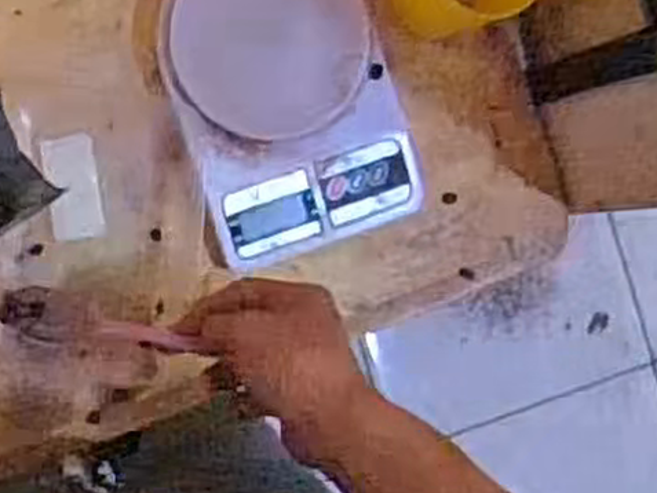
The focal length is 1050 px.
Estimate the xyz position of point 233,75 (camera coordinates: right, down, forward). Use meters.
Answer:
(-0.059, -0.107, 0.650)

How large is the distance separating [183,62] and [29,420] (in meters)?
0.24

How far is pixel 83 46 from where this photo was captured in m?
0.65

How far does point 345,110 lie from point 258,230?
0.308 ft

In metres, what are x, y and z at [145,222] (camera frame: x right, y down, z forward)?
(-0.116, -0.015, 0.654)

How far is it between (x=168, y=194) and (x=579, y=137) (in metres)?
0.27

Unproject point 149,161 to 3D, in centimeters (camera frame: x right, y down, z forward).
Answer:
(-11.3, -5.4, 65.5)

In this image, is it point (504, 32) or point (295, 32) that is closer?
point (295, 32)

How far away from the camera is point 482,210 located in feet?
2.37

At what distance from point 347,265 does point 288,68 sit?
5.33 inches

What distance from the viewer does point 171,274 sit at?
25.84 inches

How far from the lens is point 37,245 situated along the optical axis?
636 mm

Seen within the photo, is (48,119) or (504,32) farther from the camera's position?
(504,32)

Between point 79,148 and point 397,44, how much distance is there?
0.21 meters

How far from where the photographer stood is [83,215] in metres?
0.65

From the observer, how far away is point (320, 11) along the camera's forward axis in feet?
2.15

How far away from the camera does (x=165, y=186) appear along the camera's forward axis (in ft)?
2.16

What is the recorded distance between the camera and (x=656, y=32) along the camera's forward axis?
624 mm

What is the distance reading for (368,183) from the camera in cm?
68.2
